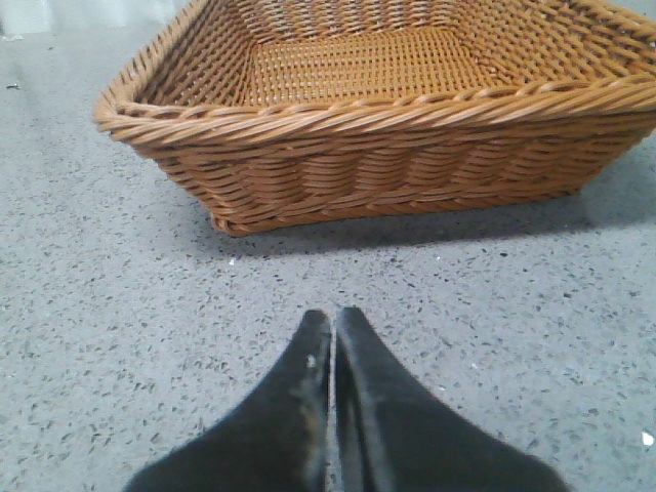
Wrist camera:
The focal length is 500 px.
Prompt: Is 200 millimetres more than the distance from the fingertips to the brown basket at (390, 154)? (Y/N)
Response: Y

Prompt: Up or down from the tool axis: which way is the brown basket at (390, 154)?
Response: up

